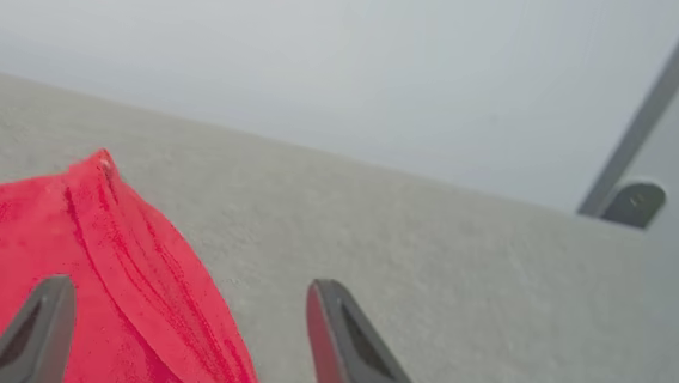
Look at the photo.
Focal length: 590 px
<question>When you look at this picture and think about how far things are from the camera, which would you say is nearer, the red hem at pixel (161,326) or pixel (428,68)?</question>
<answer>The red hem at pixel (161,326)</answer>
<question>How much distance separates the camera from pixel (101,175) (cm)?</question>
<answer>32.0 centimeters</answer>
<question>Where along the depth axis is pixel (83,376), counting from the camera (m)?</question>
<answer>0.241 meters</answer>
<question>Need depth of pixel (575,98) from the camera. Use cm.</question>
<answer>54.9 centimeters</answer>
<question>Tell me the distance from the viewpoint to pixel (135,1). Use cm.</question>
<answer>54.5 centimeters</answer>
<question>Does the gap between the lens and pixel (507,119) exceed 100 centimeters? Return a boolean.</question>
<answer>False</answer>
